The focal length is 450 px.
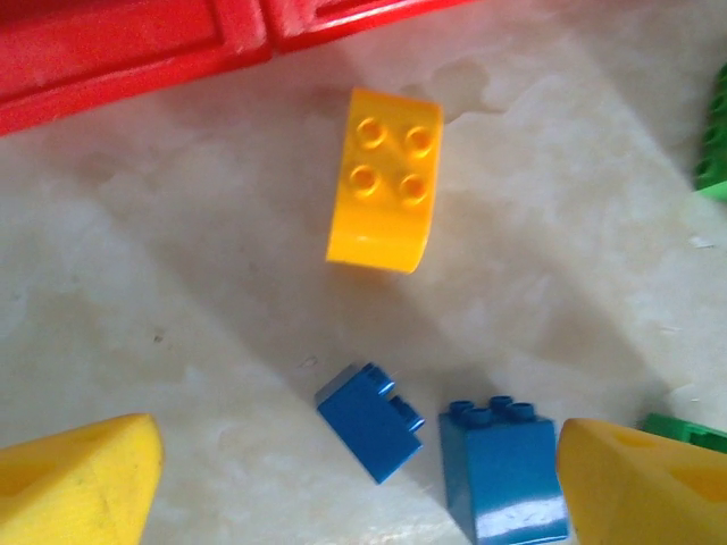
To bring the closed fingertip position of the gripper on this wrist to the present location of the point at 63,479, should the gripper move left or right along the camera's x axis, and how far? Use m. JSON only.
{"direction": "left", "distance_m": 0.044}

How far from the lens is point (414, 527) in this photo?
0.170m

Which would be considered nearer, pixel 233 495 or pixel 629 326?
pixel 233 495

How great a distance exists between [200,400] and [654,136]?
22.5 centimetres

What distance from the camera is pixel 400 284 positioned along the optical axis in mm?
180

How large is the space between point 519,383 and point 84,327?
17.0 cm

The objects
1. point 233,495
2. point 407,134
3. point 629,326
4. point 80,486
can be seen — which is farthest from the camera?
point 629,326

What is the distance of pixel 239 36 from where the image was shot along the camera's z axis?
0.148m

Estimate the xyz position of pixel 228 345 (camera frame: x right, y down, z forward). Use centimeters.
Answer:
(-4.8, 2.7, 17.0)

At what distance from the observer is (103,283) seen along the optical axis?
0.168 m

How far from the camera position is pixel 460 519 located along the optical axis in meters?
0.156

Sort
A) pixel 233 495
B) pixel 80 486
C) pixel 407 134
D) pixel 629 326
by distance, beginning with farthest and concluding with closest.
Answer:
pixel 629 326 > pixel 233 495 > pixel 407 134 > pixel 80 486

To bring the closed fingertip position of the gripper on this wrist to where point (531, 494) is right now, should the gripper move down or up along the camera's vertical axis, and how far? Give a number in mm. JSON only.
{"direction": "down", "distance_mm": 37}

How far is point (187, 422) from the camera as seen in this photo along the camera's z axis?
166 millimetres

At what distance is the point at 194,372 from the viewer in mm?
168

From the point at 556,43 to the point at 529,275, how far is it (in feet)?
0.352

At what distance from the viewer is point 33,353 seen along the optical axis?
16.3 cm

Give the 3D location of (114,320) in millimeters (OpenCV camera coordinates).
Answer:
(-91, 17, 167)

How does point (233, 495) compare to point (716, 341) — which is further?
point (716, 341)

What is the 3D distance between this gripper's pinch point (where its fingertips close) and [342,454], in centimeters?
8.4

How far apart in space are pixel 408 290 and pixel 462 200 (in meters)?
0.045

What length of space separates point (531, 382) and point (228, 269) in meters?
0.129

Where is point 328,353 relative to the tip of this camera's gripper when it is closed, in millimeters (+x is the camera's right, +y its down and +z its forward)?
(-11, -4, 80)

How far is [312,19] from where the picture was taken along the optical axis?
152mm

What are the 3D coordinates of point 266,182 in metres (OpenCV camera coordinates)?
(-0.036, -0.038, 0.179)
